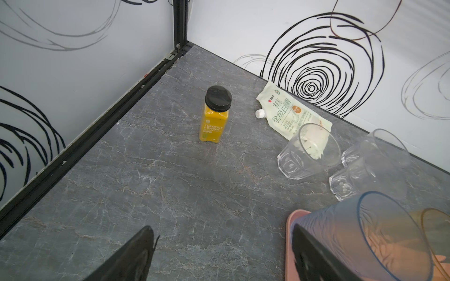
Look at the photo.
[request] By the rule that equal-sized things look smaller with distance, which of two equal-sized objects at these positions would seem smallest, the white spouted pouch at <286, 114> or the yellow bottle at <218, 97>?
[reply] the white spouted pouch
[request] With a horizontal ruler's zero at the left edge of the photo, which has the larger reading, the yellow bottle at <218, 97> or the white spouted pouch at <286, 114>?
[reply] the white spouted pouch
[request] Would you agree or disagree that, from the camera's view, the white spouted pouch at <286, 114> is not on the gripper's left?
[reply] agree
